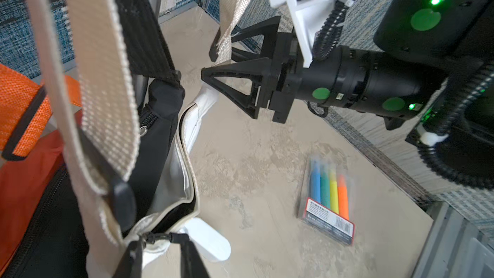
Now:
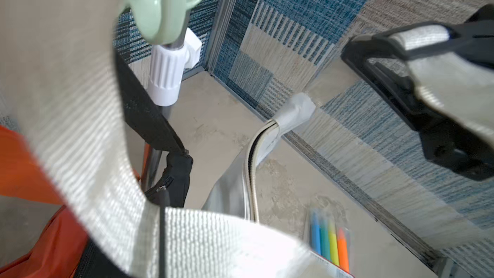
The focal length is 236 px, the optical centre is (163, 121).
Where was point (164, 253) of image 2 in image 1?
moved
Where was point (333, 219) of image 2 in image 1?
[334, 167]
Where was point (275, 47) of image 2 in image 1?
out of view
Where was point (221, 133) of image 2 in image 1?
hidden
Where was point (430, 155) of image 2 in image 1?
moved
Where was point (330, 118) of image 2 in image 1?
hidden
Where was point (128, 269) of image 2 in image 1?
moved
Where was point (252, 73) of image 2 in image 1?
[253, 8]
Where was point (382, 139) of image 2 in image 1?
hidden
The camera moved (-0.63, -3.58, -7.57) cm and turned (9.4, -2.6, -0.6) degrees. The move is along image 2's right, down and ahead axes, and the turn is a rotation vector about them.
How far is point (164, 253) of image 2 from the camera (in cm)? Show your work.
Match in image 1: it moved, so can't triangulate
Depth by eye ≈ 7.5 cm
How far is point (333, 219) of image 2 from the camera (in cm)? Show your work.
Match in image 1: (334, 167)
Lens distortion: small, but non-square pixels can throw off triangulation
Depth by eye ≈ 53.2 cm
